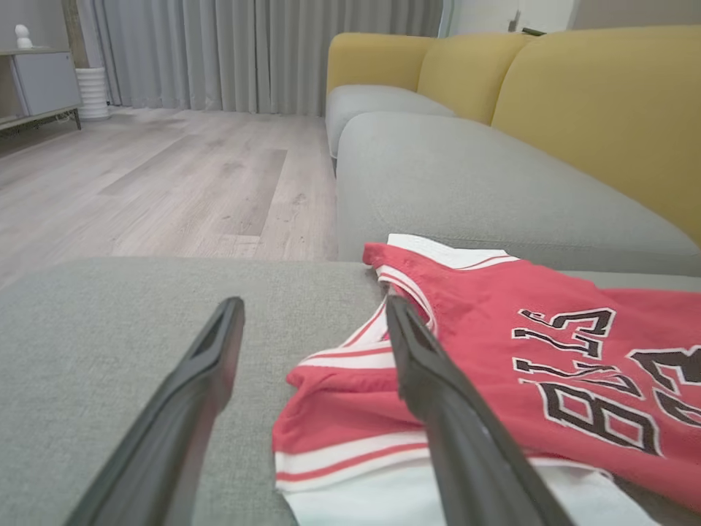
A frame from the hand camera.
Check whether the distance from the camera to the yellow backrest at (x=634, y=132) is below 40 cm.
no

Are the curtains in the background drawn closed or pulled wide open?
The grey curtains are drawn closed.

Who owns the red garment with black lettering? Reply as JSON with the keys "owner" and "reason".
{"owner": null, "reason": "The photo can't show who owns the garment."}

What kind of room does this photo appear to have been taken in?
It appears to be a living room with a wood-look floor.

